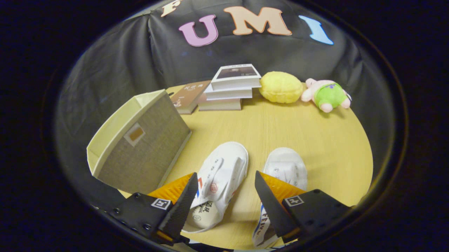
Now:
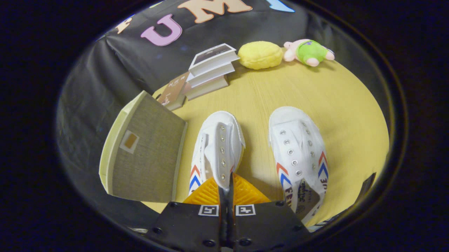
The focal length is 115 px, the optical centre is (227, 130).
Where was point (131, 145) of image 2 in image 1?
[135, 138]
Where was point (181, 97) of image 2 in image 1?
[193, 105]
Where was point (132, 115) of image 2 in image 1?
[146, 110]
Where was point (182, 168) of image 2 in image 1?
[172, 172]
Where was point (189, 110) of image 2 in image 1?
[197, 121]
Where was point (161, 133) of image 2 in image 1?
[166, 136]
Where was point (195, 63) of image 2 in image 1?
[218, 77]
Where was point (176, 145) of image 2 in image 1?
[174, 150]
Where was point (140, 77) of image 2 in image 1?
[161, 69]
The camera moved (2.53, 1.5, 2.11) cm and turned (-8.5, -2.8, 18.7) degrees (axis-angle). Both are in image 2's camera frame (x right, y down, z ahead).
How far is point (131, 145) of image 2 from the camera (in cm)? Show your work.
In image 1: (135, 138)
Lens distortion: too large to triangulate
Estimated depth ≈ 16.0 cm
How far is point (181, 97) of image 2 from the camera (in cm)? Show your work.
In image 1: (193, 105)
Lens distortion: too large to triangulate
Estimated depth ≈ 40.3 cm
